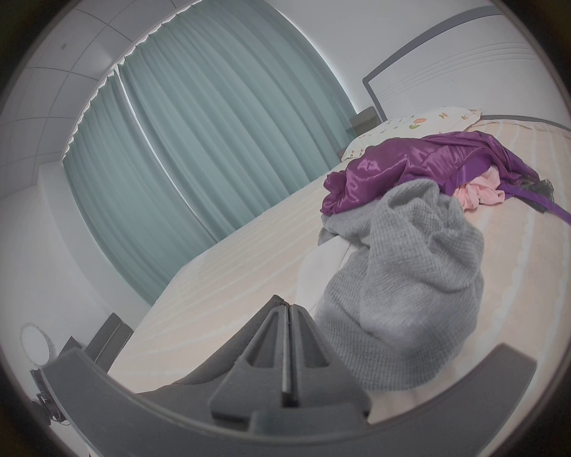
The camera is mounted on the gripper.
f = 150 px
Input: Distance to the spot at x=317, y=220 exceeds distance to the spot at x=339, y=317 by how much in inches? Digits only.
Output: 12.2
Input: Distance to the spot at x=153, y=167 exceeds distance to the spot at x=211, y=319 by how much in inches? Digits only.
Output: 30.6
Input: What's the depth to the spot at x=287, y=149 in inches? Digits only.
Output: 46.2
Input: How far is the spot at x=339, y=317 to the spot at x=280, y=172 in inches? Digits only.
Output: 48.6
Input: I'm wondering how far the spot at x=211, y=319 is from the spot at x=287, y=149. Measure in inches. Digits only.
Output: 48.8
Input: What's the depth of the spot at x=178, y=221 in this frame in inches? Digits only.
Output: 50.7
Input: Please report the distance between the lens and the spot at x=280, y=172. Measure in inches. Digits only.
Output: 48.3
